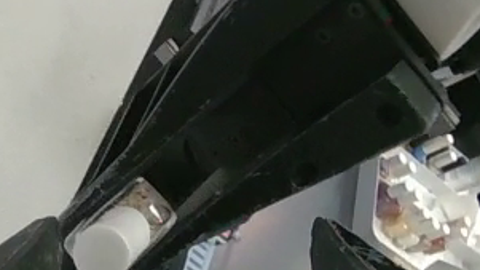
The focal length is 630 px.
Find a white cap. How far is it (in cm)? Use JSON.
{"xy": [104, 250], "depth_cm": 16.8}
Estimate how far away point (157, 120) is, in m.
0.209
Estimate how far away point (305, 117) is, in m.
0.216
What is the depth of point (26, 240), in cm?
12.5
